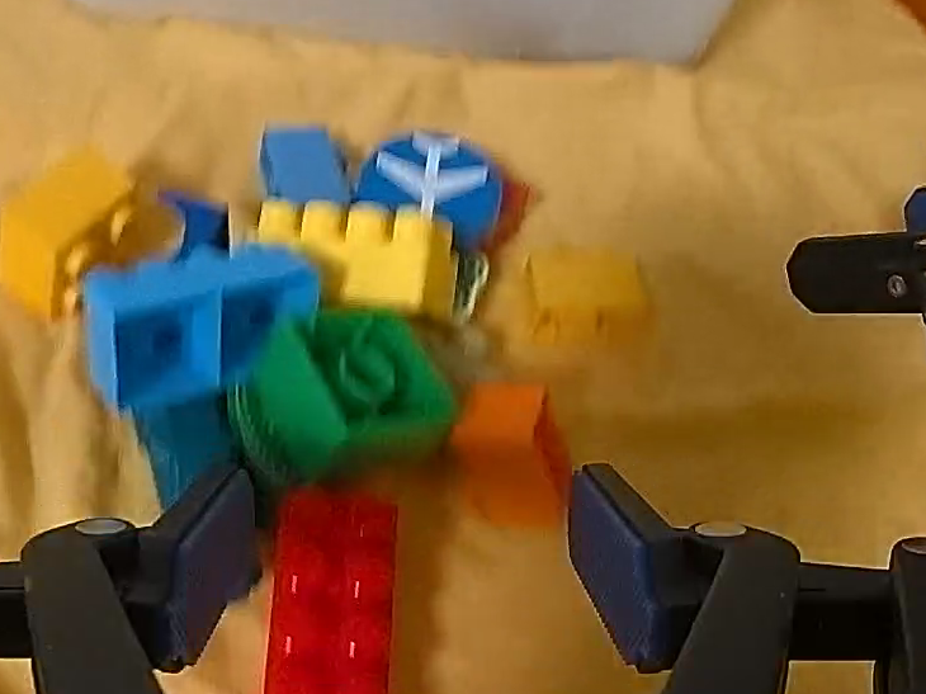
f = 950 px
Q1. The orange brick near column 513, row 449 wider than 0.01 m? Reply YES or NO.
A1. YES

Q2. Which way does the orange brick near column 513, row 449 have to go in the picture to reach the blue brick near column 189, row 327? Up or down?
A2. Up

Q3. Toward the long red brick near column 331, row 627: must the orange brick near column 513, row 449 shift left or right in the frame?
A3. Left

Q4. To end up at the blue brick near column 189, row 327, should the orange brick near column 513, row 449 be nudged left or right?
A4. Left

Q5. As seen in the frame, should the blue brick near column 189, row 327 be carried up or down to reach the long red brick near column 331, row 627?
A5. Down

